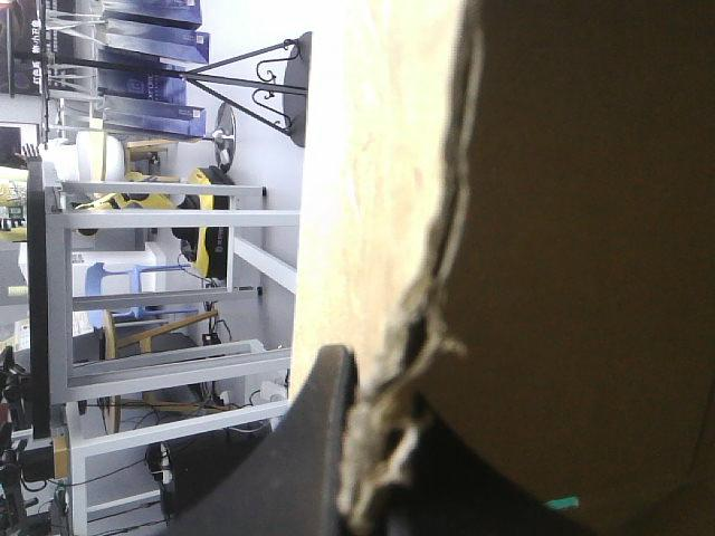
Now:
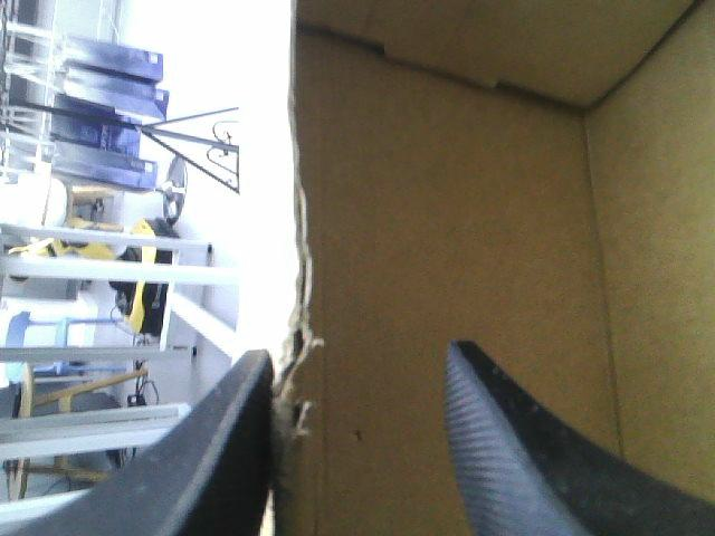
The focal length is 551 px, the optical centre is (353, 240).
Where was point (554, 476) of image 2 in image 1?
on the gripper
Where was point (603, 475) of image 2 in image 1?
on the gripper
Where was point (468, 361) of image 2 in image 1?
on the gripper
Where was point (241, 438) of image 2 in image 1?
on the gripper
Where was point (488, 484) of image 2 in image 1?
on the gripper
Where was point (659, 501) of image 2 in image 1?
on the gripper
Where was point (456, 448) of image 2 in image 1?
on the gripper
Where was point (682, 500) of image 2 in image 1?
on the gripper
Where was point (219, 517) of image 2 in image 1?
on the gripper
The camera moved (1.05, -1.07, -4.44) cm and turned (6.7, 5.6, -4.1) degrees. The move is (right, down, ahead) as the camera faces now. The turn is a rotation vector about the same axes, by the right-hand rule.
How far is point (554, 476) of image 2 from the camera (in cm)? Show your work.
In image 1: it moves with the camera, so can't triangulate
Depth by eye ≈ 6.9 cm
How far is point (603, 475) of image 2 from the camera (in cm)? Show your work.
In image 1: it moves with the camera, so can't triangulate
Depth by eye ≈ 6.9 cm
